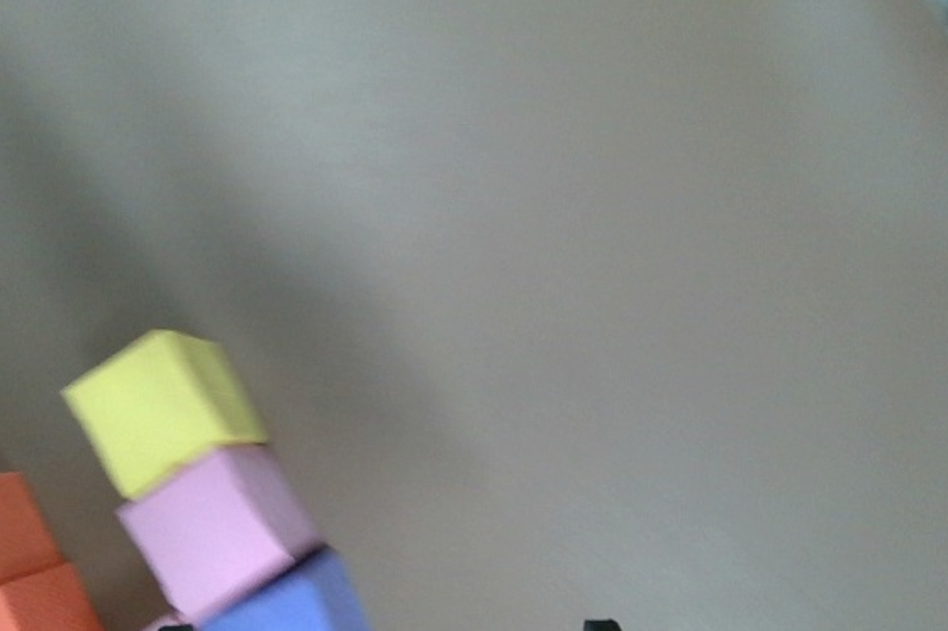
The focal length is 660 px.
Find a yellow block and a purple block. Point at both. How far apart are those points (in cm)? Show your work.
Yellow block: at (165, 402), depth ≈ 32.4 cm
Purple block: at (224, 526), depth ≈ 30.6 cm
Difference in the image plane ≈ 6.7 cm
Depth difference = 32.4 − 30.6 = 1.8 cm
Straight-line distance = √(difference in the image plane² + depth difference²) = √(6.7² + 1.8²) = 6.9 cm
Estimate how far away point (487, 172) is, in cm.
37.5
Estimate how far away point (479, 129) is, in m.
0.377
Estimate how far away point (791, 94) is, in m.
0.365
